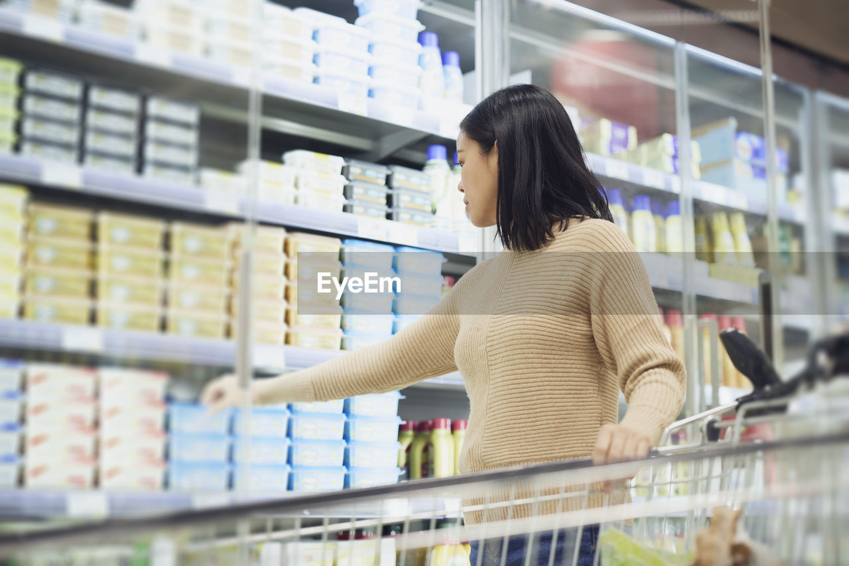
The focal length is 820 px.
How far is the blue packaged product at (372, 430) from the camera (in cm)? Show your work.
Endpoints: (345, 428), (398, 430)
Physical size ≈ 15.5 cm
Apparent size = sqrt((398 - 345)^2 + (430 - 428)^2) = 53 px
Distance = focal length * physical size / apparent size = 820 * 15.5 / 53 = 239.8 cm
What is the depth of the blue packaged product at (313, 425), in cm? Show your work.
Endpoints: (288, 425), (344, 427)
Physical size ≈ 15.4 cm
Apparent size = sqrt((344 - 288)^2 + (427 - 425)^2) = 56 px
Distance = focal length * physical size / apparent size = 820 * 15.4 / 56 = 225.5 cm
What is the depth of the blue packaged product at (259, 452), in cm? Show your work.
Endpoints: (231, 451), (287, 452)
Physical size ≈ 14.8 cm
Apparent size = sqrt((287 - 231)^2 + (452 - 451)^2) = 56 px
Distance = focal length * physical size / apparent size = 820 * 14.8 / 56 = 216.7 cm
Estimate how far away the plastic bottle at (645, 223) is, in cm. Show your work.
Endpoints: (641, 194), (645, 251)
Physical size ≈ 21.1 cm
Apparent size = sqrt((645 - 641)^2 + (251 - 194)^2) = 57 px
Distance = focal length * physical size / apparent size = 820 * 21.1 / 57 = 303.5 cm
